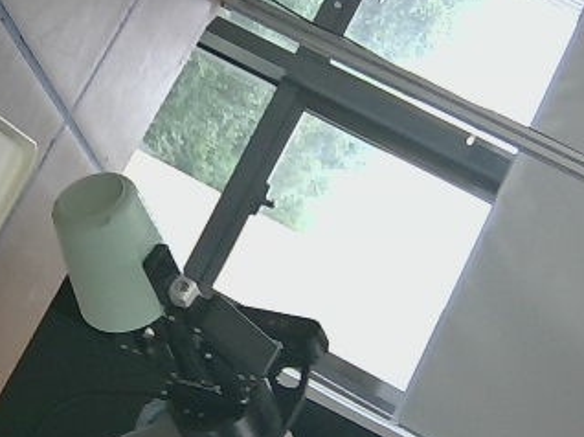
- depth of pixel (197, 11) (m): 1.351
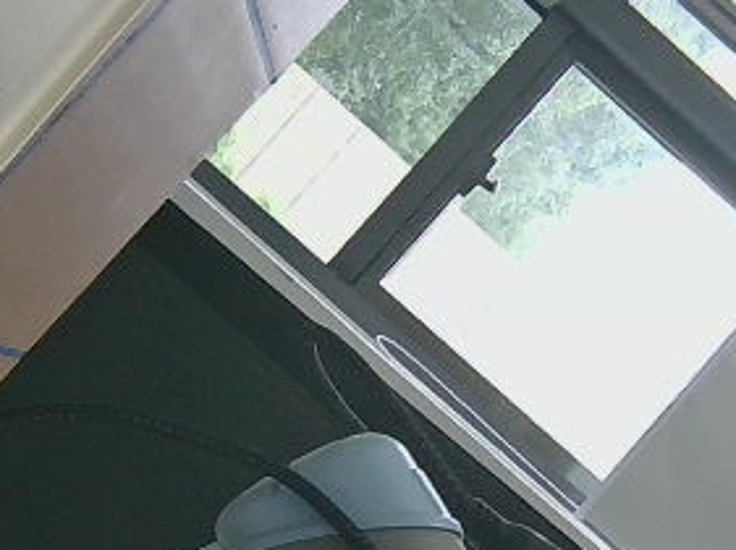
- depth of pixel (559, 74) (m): 2.848
